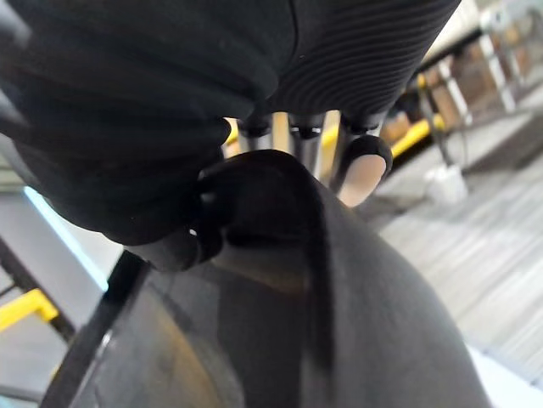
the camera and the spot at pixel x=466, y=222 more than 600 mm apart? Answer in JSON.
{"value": true}
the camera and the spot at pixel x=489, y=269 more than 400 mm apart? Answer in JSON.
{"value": true}
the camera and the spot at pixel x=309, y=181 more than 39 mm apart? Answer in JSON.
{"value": true}
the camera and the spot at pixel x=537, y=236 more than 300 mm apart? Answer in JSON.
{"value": true}
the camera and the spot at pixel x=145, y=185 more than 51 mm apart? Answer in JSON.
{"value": true}
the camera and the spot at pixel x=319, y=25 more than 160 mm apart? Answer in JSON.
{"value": false}
